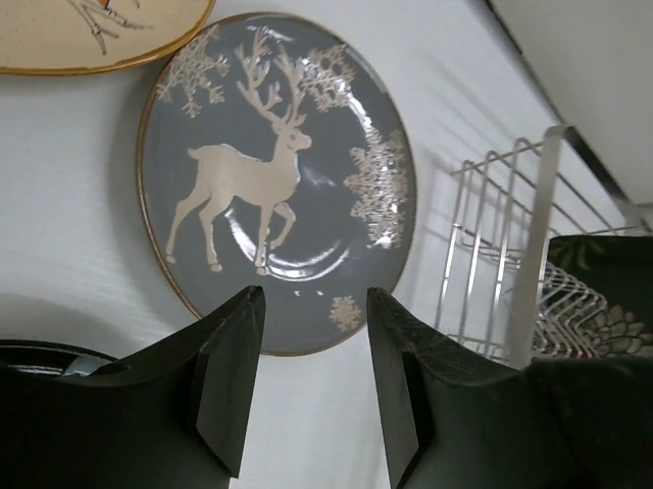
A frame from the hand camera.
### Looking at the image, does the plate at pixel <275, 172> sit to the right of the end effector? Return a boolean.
false

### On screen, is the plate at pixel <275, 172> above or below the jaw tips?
above

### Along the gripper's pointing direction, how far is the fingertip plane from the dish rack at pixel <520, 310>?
5.9 centimeters

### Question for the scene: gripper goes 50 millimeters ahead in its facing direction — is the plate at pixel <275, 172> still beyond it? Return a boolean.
true

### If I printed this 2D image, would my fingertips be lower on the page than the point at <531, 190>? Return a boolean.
true

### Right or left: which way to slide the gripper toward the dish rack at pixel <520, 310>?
right

